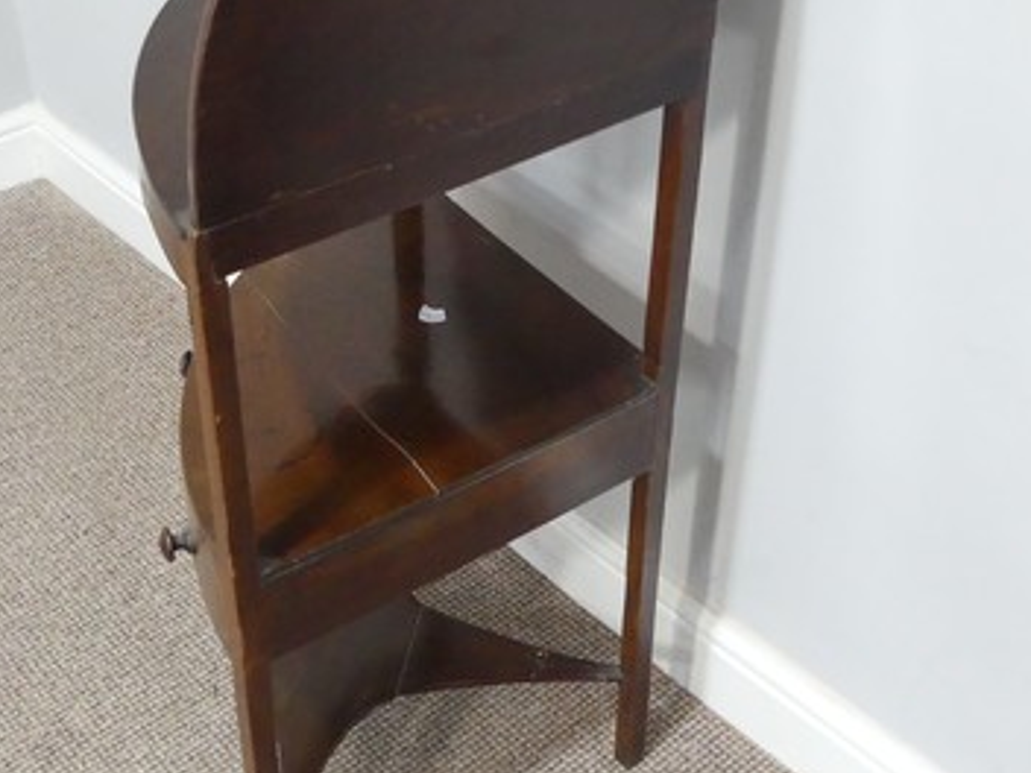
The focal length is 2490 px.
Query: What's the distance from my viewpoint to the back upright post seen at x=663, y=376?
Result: Roughly 6.8 feet.
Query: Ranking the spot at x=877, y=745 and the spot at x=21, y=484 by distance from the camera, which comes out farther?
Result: The spot at x=21, y=484 is deeper.
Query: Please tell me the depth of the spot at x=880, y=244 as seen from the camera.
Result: Somewhere near 6.6 feet.
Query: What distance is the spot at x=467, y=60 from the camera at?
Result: Approximately 5.8 feet.
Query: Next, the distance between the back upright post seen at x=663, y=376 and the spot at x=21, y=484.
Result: Straight line: 2.9 feet.
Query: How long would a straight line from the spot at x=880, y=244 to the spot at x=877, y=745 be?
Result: ~1.6 feet
